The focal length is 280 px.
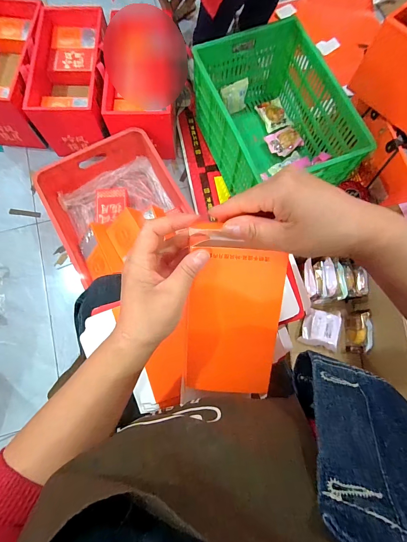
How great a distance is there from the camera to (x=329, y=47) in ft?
3.66

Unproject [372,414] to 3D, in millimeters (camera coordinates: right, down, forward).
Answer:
(119, 101, 194)

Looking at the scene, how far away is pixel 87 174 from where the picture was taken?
86.1cm

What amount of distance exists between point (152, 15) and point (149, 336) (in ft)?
3.60

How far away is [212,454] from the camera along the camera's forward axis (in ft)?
0.62

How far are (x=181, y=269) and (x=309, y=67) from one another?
895 mm

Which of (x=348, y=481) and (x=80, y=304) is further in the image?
(x=80, y=304)

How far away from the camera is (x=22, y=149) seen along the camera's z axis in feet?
3.27

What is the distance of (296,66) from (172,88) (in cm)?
39.9

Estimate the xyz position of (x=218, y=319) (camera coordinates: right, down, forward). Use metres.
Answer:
(0.016, 0.051, 0.286)

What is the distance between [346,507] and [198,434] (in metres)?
0.10

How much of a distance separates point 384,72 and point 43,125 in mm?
993

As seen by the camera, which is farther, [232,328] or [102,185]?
[102,185]

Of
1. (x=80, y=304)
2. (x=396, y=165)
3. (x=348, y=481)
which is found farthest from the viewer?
(x=396, y=165)

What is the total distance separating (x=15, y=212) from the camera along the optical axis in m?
0.93

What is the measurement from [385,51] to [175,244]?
841 mm

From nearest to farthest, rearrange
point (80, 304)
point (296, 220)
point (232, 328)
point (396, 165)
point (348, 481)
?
point (348, 481), point (296, 220), point (232, 328), point (80, 304), point (396, 165)

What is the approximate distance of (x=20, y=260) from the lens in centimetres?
88.0

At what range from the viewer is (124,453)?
0.618ft

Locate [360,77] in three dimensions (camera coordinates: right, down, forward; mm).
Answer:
(457, -566, 806)

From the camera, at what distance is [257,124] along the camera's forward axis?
995mm

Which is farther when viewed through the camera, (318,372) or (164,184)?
(164,184)

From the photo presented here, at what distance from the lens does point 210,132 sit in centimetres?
90.2
